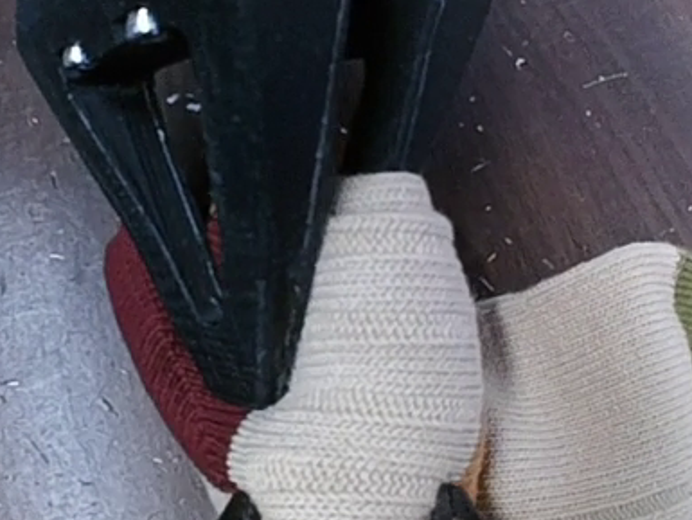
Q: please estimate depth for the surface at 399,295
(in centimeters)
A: 9.1cm
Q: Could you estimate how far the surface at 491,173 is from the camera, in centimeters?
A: 14.9cm
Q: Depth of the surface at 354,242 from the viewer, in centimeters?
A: 9.2cm
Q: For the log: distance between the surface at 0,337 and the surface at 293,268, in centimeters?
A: 8.2cm
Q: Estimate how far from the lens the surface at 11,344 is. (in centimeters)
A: 12.3cm
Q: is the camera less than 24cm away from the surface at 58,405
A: yes
